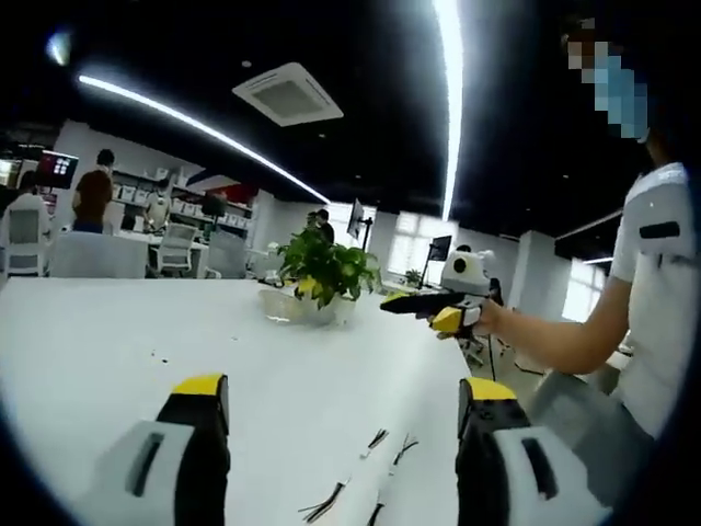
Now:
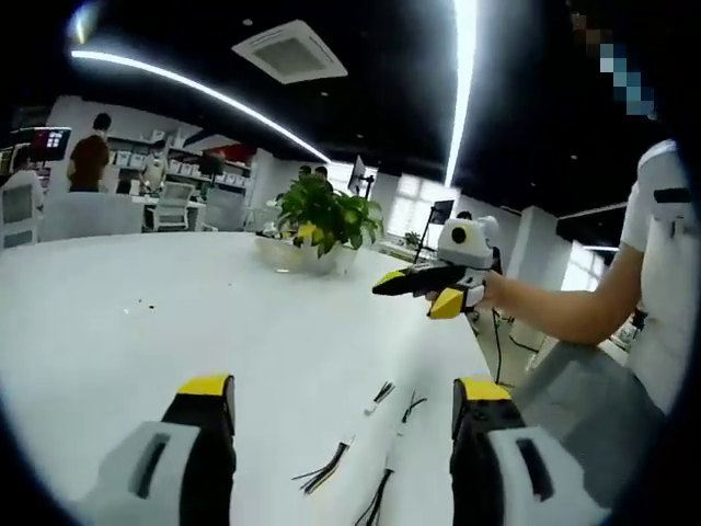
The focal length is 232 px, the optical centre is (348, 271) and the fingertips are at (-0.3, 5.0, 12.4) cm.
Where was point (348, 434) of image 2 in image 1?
[344, 475]
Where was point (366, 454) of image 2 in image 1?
[361, 492]
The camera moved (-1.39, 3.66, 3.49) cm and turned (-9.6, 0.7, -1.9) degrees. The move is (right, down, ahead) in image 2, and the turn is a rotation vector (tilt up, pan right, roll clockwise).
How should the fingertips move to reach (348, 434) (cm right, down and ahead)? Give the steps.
In image 1: (344, 475)
Lens distortion: too large to triangulate
Estimated depth ≈ 19.8 cm
Right of the camera ≈ 0.0 cm
Down from the camera ≈ 16.9 cm
From the fingertips = (right, down, depth) − fingertips = (0.0, 16.9, 19.8) − (-0.3, 5.0, 12.4) = (0.3, 11.9, 7.4) cm
Is that point where the fingertips would close? no
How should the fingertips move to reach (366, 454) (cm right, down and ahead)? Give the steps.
In image 1: (361, 492)
Lens distortion: too large to triangulate
Estimated depth ≈ 17.4 cm
Right of the camera ≈ 1.8 cm
Down from the camera ≈ 17.8 cm
From the fingertips = (right, down, depth) − fingertips = (1.8, 17.8, 17.4) − (-0.3, 5.0, 12.4) = (2.1, 12.8, 5.0) cm
Is that point where the fingertips would close? no
